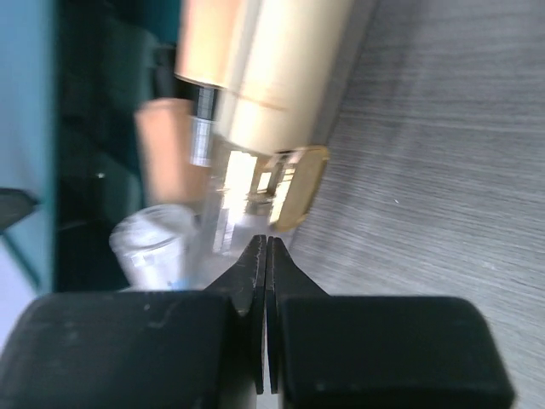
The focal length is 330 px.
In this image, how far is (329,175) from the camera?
0.26 metres

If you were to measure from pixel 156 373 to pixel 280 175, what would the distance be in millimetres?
119

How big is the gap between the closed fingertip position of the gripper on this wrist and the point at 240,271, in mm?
49

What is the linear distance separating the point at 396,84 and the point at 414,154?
0.152 ft

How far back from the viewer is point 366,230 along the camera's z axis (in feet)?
0.80

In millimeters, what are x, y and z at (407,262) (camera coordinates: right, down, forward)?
(92, 40, 229)

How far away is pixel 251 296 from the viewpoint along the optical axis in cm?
8.1

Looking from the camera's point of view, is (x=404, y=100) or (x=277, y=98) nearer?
(x=277, y=98)

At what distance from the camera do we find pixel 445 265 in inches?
8.39

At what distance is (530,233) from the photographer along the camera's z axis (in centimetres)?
18.2

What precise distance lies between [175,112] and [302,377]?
171 mm

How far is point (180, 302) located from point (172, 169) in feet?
0.52

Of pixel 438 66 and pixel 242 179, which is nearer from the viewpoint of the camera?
pixel 242 179

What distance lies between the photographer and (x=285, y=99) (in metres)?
0.13

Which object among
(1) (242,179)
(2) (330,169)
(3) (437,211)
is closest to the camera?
(1) (242,179)

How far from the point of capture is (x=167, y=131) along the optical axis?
180mm

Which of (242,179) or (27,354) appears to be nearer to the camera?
(27,354)

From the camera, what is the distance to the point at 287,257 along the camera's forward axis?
0.12 m

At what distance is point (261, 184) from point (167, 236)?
6.3 centimetres

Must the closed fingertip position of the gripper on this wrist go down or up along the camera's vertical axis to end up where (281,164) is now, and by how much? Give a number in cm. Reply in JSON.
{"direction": "up", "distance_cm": 3.5}

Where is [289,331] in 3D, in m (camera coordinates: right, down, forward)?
(0.002, 0.013, 0.034)

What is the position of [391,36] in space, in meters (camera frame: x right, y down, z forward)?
(0.074, -0.106, 0.209)

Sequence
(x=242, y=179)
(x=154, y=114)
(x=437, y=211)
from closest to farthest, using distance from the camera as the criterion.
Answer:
(x=242, y=179) < (x=154, y=114) < (x=437, y=211)

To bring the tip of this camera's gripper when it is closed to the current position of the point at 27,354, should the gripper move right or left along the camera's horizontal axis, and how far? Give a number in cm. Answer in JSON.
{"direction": "left", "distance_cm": 2.0}

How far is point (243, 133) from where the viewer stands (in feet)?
0.46

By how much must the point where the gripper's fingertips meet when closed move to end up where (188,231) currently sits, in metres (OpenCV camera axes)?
(-0.042, -0.004, 0.025)
